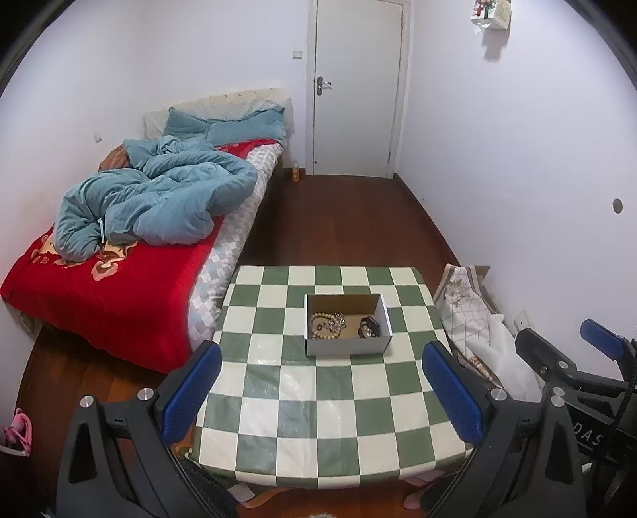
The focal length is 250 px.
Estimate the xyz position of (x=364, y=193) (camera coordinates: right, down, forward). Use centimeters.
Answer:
(41.8, -73.1, 222.0)

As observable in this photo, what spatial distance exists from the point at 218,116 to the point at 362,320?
234.8 cm

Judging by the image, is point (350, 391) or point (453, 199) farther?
point (453, 199)

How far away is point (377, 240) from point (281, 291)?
3.754 feet

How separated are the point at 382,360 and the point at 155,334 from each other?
0.629 metres

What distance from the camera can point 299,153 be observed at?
2.312 m

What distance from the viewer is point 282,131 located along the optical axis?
1.876m

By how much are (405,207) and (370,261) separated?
2.929 ft

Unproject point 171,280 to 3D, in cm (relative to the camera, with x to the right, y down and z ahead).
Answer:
(-42.1, 2.8, 59.9)

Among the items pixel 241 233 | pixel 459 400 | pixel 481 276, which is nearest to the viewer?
pixel 459 400

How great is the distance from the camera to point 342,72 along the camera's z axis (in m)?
1.727

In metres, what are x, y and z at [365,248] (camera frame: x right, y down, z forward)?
(0.297, -0.142, 1.587)

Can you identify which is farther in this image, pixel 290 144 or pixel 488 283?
pixel 290 144

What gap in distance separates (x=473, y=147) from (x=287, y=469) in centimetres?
162.3

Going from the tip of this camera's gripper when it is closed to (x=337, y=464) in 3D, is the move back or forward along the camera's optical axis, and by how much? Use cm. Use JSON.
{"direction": "forward", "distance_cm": 21.6}

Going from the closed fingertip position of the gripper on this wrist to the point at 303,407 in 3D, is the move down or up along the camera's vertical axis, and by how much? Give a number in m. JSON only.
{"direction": "down", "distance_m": 0.239}

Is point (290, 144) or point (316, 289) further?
point (290, 144)

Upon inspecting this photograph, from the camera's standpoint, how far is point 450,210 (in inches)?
57.07

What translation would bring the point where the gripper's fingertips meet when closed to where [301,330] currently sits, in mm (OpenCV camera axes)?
(-44, 109, 446)

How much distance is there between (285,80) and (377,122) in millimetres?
1000

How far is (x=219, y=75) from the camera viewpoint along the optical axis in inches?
64.66

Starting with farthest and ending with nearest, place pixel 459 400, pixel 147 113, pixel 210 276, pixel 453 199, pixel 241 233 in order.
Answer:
1. pixel 147 113
2. pixel 453 199
3. pixel 241 233
4. pixel 210 276
5. pixel 459 400

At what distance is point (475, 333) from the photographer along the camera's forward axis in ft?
2.683

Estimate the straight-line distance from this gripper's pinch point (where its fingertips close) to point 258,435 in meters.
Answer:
0.398

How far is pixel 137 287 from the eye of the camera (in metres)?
0.569

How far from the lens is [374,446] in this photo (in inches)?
14.70

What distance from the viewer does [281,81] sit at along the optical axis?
1.768 meters
